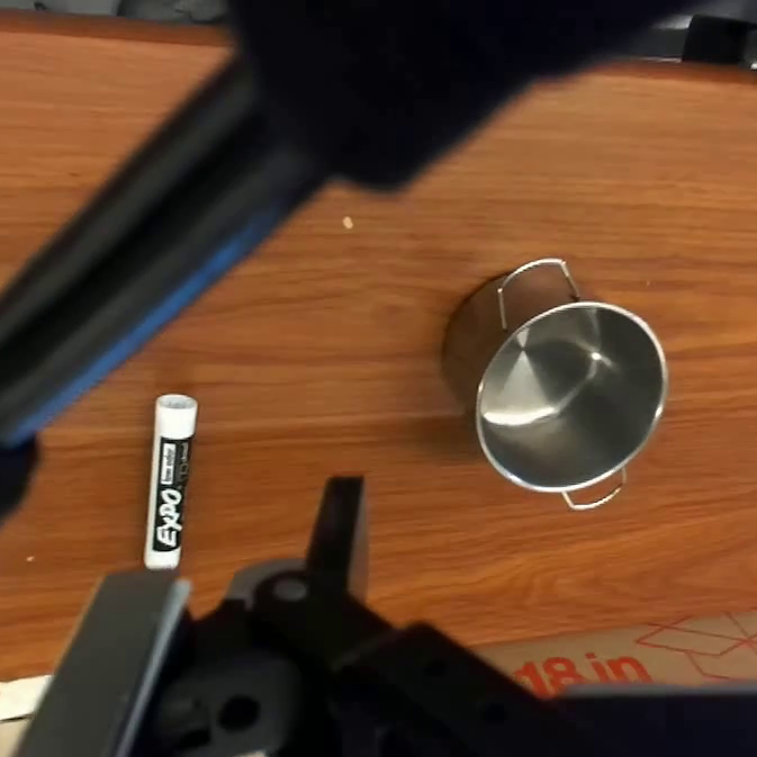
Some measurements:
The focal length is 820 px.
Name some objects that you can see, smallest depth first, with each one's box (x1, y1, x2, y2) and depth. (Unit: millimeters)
- white Expo marker: [144, 394, 198, 569], 375 mm
- stainless steel pot: [442, 259, 668, 511], 446 mm

